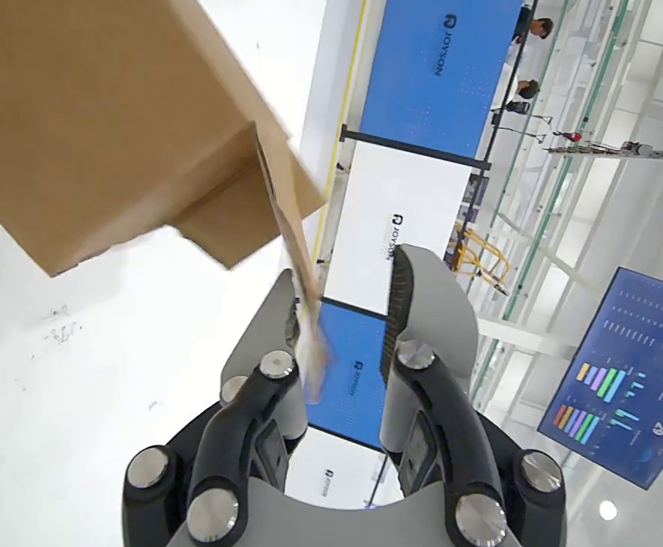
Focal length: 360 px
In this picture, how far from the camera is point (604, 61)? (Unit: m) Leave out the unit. 4.00
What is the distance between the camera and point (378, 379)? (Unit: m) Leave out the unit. 3.24
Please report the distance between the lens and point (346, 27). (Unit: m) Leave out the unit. 2.12
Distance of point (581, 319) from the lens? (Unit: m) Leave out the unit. 3.92
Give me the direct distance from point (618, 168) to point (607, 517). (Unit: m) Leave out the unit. 4.28
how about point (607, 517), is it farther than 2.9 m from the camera yes
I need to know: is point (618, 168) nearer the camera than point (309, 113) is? no
